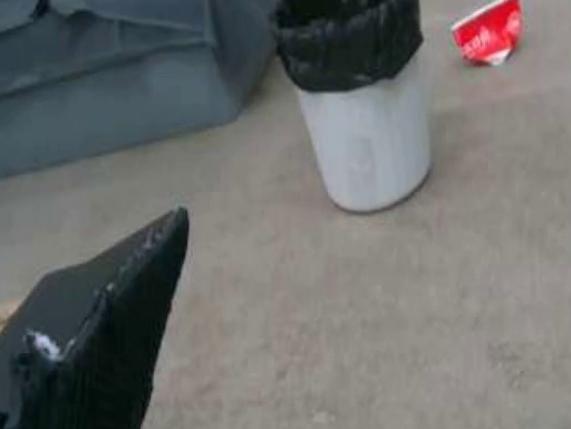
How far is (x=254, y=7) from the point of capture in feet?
4.251

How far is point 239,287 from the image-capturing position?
88.1 centimetres

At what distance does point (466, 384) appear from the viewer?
60.1 cm

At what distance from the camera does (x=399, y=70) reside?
80.2 centimetres

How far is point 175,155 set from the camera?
133.3 cm

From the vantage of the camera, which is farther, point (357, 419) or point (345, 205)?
point (345, 205)

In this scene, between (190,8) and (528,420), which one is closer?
(528,420)

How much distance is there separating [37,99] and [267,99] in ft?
1.927

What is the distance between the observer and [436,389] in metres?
0.611

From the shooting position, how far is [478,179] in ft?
2.838

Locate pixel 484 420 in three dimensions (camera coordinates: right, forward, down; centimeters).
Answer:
(21.5, 55.9, 16.6)

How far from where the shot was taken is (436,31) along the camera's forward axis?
4.428 feet

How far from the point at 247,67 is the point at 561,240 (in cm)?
85.7

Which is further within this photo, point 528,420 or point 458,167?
point 458,167

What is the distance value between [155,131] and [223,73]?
0.765 ft

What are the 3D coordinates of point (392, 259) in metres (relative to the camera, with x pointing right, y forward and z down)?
(0.161, 0.802, 0.051)

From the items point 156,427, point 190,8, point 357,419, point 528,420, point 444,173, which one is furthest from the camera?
point 190,8

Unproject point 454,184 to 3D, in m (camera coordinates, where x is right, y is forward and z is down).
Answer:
(0.282, 0.878, -0.036)

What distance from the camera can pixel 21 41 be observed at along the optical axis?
1392 millimetres

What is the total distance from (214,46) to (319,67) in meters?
0.524

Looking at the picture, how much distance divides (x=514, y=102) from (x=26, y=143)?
124.7 cm

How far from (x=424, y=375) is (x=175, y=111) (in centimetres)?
93.1

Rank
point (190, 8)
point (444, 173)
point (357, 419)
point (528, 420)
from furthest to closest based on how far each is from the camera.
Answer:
point (190, 8) > point (444, 173) > point (357, 419) > point (528, 420)
